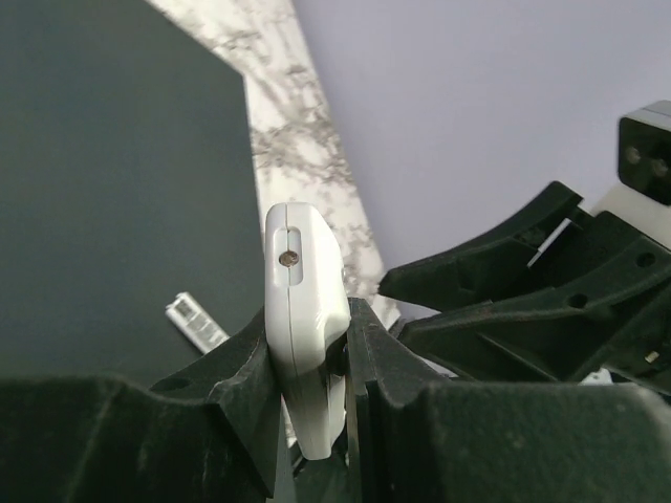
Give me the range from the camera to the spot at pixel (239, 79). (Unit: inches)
Approximately 17.7 in.
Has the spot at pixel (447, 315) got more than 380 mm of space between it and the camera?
no
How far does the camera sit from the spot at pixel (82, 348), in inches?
Around 9.0 in.
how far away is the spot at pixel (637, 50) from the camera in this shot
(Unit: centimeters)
60.4 cm, roughly.
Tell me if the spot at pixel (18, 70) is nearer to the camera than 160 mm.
no
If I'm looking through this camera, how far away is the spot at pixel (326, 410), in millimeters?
Close to 123 mm.
